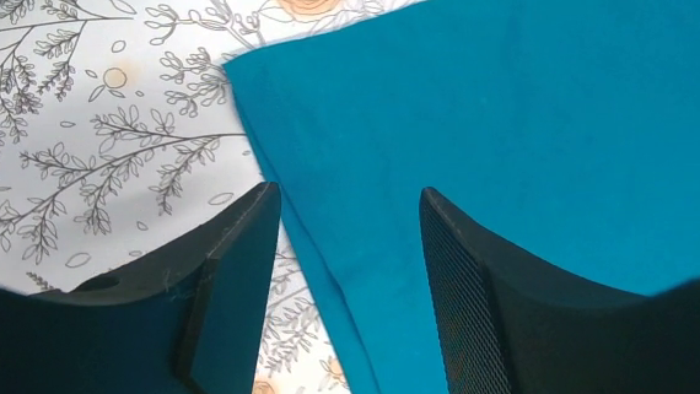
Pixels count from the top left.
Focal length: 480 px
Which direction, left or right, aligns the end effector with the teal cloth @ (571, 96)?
Right
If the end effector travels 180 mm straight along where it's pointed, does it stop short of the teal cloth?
No
